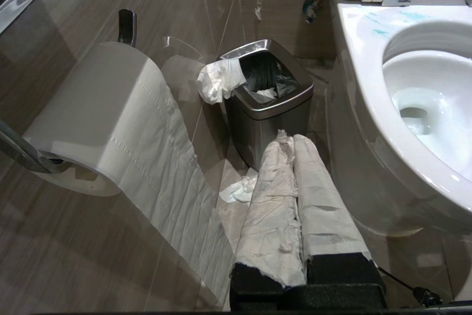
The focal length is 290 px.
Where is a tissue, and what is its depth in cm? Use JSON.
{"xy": [220, 77], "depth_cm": 65.9}
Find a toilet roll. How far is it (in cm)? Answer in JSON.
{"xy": [107, 126], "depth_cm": 18.8}
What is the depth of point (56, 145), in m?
0.167
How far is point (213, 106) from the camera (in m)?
0.759
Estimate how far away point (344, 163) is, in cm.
79.3
